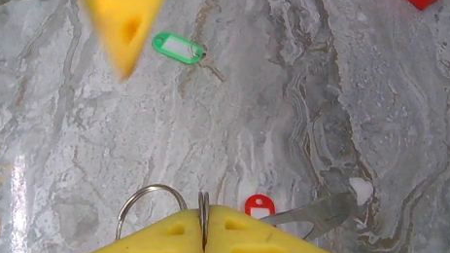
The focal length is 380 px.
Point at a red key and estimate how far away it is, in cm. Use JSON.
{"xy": [257, 204], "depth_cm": 28.8}
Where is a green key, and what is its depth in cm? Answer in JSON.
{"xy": [178, 48], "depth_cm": 35.1}
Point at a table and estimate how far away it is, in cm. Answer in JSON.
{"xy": [325, 93], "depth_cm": 34.1}
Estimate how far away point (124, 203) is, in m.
0.28
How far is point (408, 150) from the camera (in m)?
0.32
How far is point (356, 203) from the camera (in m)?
0.29
